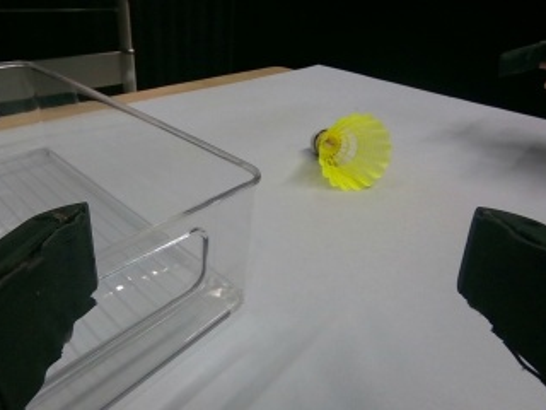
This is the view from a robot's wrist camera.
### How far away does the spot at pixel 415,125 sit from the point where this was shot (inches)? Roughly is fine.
19 in

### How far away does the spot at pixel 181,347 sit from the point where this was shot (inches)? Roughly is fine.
7 in

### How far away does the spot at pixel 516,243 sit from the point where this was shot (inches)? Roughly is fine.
3 in

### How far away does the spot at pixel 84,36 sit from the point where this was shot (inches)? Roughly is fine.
49 in

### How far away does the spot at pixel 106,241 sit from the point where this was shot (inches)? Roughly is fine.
9 in

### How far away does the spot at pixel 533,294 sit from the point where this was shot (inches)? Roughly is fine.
3 in

